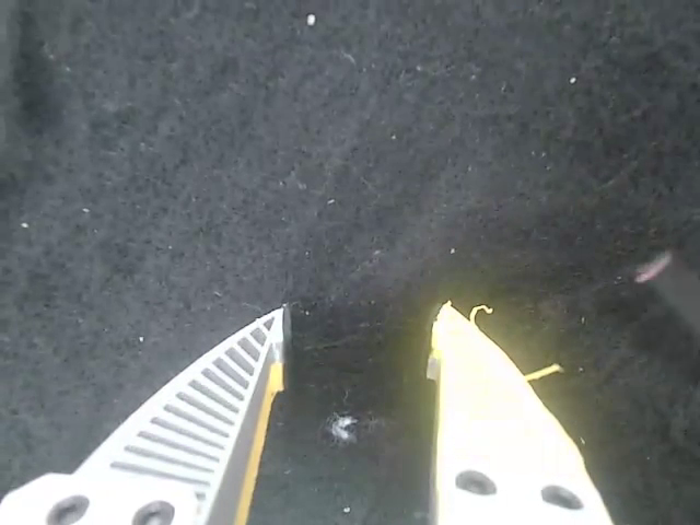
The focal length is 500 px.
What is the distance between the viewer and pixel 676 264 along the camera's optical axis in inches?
4.93

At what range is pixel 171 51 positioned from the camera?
0.370 ft

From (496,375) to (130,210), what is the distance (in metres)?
0.090

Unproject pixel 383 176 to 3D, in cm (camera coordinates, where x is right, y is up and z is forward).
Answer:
(1.1, 1.9, 11.9)

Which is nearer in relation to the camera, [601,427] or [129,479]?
[129,479]

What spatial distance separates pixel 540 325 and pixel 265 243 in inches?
2.85

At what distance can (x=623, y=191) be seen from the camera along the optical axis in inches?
4.78

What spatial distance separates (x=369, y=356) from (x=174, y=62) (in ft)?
0.275

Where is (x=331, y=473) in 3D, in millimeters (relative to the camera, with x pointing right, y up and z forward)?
(-1, -58, 133)

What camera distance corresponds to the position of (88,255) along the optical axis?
0.395 feet

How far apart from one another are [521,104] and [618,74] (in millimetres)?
24

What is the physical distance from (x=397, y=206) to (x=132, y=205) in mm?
63

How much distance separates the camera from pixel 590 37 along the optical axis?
0.115 metres

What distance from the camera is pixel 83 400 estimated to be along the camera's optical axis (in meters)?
0.127

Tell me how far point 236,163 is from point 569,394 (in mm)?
103

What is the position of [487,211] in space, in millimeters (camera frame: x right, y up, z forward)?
(36, 11, 121)

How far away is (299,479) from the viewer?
0.133 m

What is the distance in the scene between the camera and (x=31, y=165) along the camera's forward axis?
0.117m

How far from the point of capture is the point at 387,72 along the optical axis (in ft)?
0.375

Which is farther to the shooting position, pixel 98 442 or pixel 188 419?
pixel 98 442

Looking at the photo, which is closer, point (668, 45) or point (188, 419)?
point (188, 419)
